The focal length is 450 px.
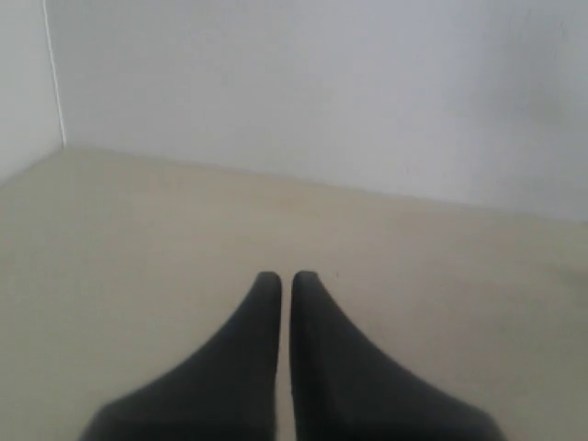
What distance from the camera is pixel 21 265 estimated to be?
0.486 meters

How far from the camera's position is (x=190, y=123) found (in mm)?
700

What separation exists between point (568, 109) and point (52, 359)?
65.4 centimetres

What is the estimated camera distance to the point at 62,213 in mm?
578

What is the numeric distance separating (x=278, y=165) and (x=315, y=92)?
0.440 feet

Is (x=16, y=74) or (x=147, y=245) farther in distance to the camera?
(x=16, y=74)

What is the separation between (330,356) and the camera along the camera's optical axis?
0.247ft

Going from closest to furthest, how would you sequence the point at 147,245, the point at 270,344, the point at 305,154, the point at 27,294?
the point at 270,344 < the point at 27,294 < the point at 147,245 < the point at 305,154

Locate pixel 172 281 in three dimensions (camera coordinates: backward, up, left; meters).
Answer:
(-0.479, -0.086, 0.127)

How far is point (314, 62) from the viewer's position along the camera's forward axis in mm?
619

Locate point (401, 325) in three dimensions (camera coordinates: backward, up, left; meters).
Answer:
(-0.450, -0.124, -0.109)

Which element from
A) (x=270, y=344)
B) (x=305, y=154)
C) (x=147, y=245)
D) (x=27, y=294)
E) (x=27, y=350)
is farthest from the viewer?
(x=305, y=154)

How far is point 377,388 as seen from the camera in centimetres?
6.4

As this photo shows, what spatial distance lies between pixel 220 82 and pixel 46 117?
0.284 metres

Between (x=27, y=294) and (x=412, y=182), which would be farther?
(x=412, y=182)

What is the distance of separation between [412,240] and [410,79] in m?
0.215

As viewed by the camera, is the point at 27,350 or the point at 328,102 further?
the point at 328,102

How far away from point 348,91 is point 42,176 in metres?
0.453

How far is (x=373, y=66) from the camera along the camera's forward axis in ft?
1.999

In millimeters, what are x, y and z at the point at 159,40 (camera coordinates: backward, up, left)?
(-641, 224, 187)

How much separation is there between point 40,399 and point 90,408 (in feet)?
0.131

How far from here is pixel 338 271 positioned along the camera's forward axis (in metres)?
0.517

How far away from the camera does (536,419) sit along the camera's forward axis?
0.368 metres
